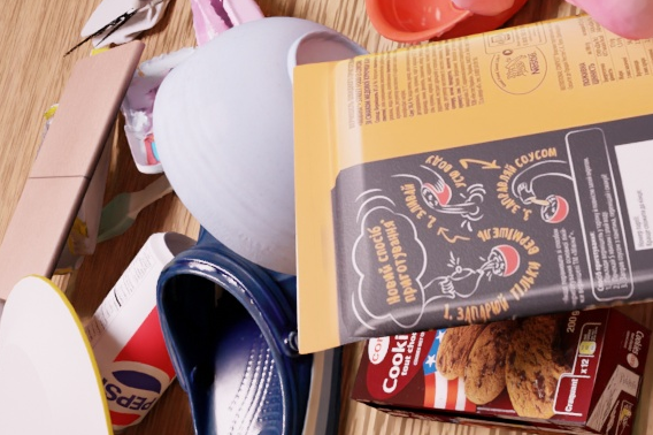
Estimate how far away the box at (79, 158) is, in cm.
89.7
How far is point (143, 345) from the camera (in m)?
0.679
